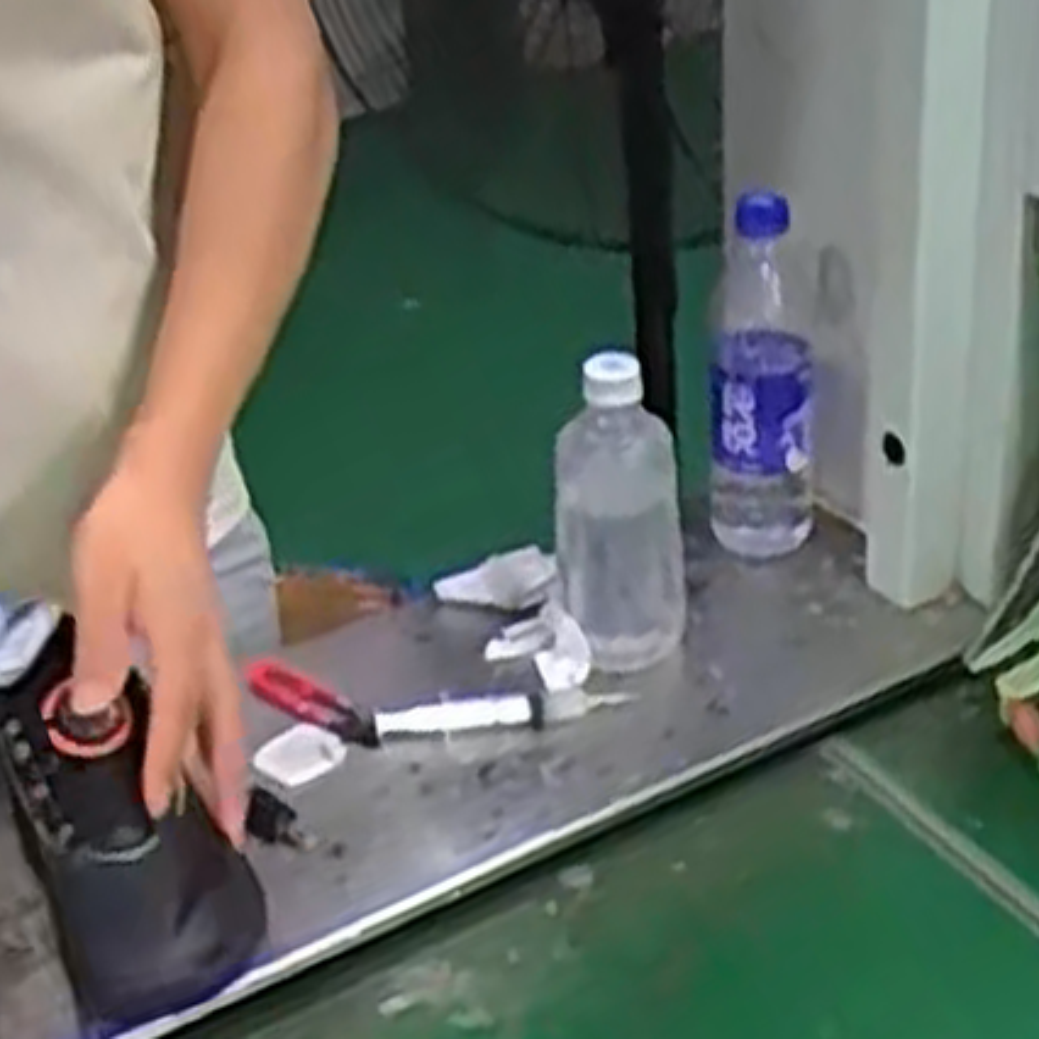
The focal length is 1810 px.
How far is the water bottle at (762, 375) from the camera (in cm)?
108.3
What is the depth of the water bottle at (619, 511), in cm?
97.8
